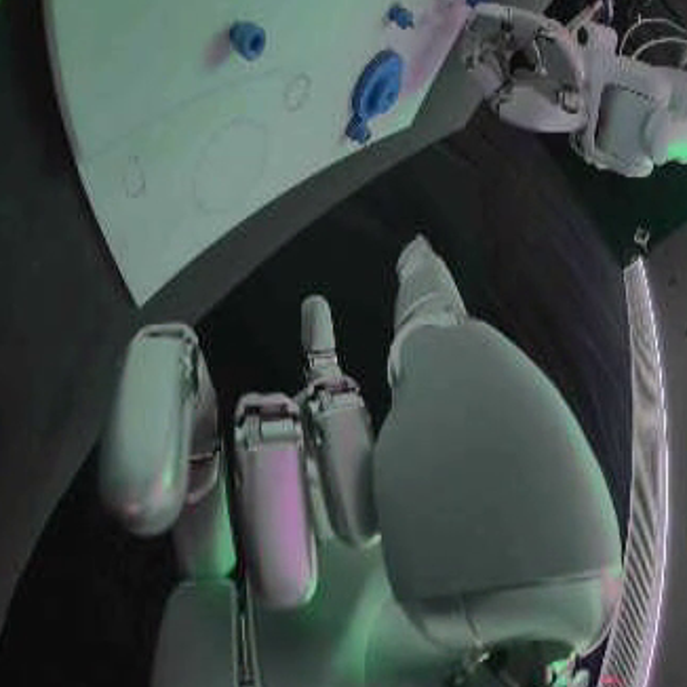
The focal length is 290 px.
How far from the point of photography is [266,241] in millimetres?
311

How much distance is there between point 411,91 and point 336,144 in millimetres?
129

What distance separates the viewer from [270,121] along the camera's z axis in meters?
0.18

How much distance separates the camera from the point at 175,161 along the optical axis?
0.451 feet

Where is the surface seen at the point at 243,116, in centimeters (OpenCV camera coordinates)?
(-6.6, -11.3, 15.4)

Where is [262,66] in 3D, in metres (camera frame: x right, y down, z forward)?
(-0.052, -0.129, 0.135)

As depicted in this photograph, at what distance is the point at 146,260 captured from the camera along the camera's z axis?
0.539 feet

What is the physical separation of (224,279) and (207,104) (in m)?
0.17

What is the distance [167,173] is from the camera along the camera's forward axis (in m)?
0.14

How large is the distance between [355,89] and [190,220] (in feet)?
0.53

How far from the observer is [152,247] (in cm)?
16.3

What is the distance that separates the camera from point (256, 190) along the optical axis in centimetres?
21.9

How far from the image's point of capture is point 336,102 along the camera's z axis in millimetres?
212

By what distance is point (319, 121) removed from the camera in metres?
0.22

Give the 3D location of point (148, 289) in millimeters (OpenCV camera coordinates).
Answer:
(-143, -32, 182)

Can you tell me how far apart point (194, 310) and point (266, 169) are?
0.13 m

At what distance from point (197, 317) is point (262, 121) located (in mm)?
165
